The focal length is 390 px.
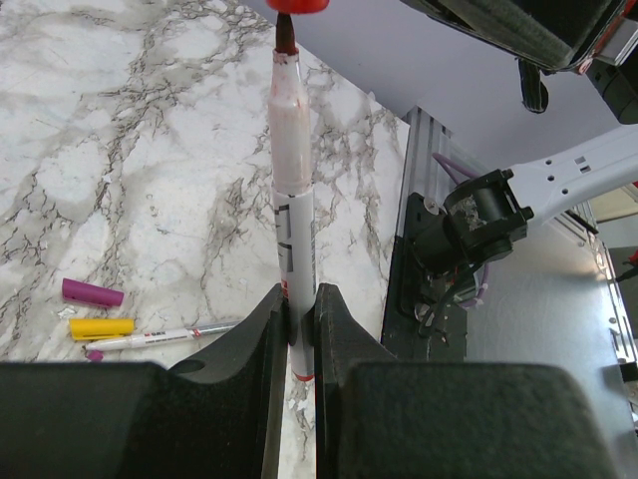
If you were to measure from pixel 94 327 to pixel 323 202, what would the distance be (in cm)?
27.6

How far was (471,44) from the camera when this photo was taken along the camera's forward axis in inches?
23.04

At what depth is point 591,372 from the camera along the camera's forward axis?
0.625m

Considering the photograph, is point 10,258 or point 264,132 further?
point 264,132

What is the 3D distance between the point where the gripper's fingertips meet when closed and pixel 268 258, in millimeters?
247

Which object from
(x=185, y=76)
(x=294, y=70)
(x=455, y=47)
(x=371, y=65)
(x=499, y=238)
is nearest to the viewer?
(x=294, y=70)

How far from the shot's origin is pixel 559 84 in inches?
23.83

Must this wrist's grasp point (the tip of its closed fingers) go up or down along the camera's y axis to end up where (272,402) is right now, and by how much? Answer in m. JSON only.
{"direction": "down", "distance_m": 0.018}

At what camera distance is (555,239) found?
0.770 metres

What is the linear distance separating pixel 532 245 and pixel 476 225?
0.365 meters

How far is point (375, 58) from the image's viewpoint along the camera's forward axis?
2.051 feet

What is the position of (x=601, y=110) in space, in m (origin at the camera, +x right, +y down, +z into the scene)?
(0.448, -0.216, 0.621)

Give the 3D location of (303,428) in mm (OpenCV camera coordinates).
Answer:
(-17, 158, 335)

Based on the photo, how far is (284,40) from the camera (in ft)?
0.240

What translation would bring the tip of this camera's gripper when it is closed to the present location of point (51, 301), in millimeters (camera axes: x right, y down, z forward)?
(-187, 22, 127)

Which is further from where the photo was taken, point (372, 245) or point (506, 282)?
point (506, 282)

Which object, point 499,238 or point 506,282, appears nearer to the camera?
point 499,238

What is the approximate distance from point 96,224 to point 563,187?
426mm

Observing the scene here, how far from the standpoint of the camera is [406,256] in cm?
49.4

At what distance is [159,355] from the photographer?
11.79 inches

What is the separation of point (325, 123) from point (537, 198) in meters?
0.287

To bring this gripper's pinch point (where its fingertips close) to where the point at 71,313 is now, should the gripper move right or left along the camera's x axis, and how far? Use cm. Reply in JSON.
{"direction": "left", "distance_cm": 17.5}

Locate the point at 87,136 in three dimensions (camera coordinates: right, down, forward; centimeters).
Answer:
(-21.0, -9.7, 34.5)

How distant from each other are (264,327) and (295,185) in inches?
1.45

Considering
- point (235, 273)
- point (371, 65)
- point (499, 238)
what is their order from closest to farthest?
point (235, 273)
point (499, 238)
point (371, 65)

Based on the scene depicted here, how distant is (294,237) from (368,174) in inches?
18.05

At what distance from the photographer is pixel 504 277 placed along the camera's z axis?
60.8cm
